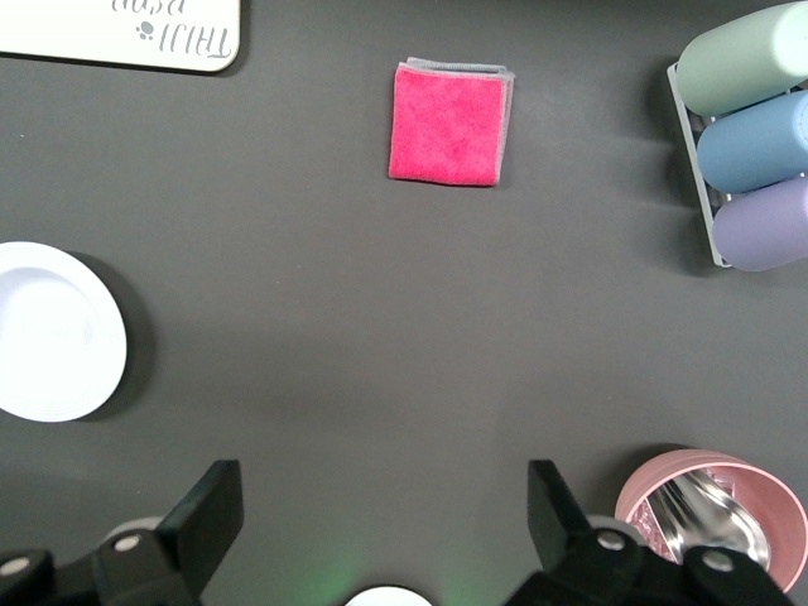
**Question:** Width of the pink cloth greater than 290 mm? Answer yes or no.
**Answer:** no

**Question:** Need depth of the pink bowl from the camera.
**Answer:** 573 mm

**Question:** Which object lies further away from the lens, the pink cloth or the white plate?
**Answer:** the white plate

